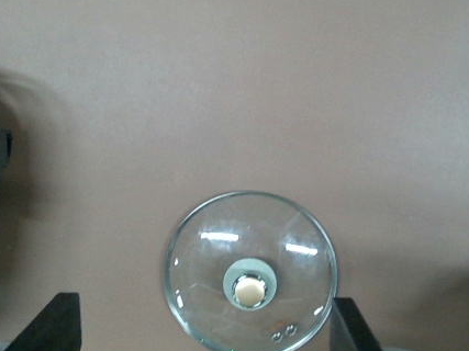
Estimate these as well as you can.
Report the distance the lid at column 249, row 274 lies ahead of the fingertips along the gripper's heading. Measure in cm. 37 cm from the fingertips.
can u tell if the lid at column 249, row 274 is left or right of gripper Right for the lid at column 249, row 274.
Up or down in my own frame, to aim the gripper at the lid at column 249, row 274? It's down.
